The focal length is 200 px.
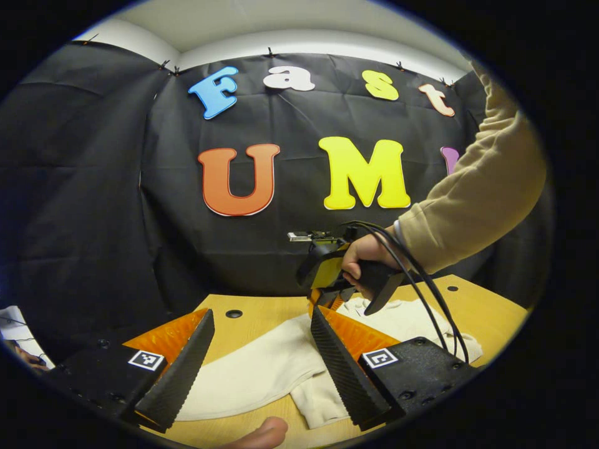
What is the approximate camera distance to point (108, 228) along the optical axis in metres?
0.47

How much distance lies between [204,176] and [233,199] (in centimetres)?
15.5

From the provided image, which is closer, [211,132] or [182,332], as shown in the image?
[182,332]

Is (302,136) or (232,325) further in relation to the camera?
(302,136)

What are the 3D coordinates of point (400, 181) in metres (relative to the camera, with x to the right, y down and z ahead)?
(0.386, -0.180, 0.671)

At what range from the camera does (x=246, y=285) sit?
67.0 centimetres

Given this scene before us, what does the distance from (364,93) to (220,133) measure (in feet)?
2.17

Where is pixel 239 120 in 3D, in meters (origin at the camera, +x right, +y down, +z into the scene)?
(-0.213, -0.464, 0.650)

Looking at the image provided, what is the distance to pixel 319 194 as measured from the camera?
65.9 centimetres

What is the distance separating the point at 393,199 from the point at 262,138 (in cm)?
53.3

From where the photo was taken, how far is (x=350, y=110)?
669 mm

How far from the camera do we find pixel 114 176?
479 millimetres

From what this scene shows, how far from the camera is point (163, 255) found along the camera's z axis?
0.65 m

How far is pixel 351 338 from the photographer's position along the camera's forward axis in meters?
0.10

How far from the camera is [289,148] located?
2.172 ft

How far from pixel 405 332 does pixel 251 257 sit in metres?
0.55

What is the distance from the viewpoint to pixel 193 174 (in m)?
0.65

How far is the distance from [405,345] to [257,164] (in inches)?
27.14

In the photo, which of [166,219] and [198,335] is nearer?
[198,335]

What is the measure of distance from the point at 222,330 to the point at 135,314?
1.545ft

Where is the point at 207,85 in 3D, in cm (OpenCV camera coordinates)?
(-37.6, -73.6, 62.4)
